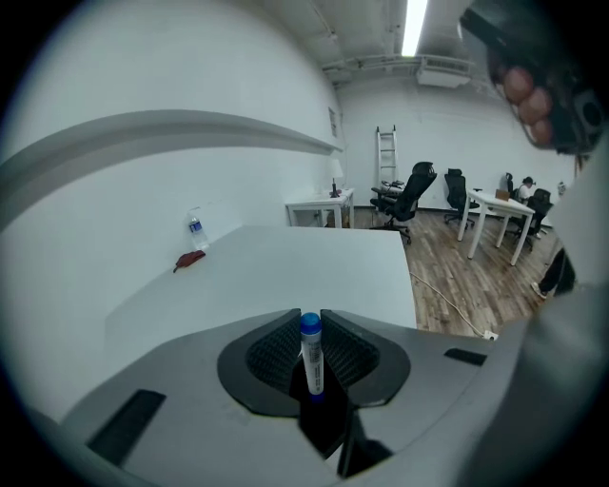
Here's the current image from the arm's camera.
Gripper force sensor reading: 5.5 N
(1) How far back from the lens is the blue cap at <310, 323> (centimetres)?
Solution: 9.4
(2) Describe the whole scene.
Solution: A gripper holds a marker in front of a white tabletop, with a bottle and a dark red object near the wall. Behind it is a white-walled office with desks, black chairs and a ladder. Someone is sitting in the background, and a hand holding a dark device is at the upper right.
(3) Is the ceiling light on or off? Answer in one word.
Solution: On
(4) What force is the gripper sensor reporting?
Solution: 5.5 N
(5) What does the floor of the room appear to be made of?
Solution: Wood or wood-look planks
